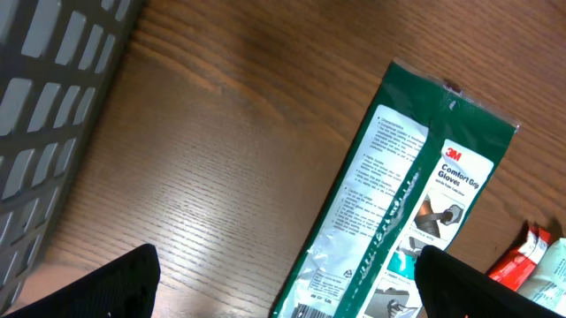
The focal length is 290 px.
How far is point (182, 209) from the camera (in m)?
0.25
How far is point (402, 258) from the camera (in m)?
0.27
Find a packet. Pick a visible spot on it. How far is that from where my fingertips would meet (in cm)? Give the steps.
Where the fingertips would meet: at (282, 261), depth: about 9.5 cm
Packet: at (431, 141), depth: about 25.5 cm
Forward = object depth - fingertip depth = 25.5 - 9.5 = 16.0 cm
Right of the fingertips: about 13.1 cm
Down from the fingertips: about -5.0 cm
Total distance = sqrt(forward^2 + right^2 + down^2) = sqrt(16.0^2 + 13.1^2 + (-5.0)^2) = 21.3 cm
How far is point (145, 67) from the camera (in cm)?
23.5
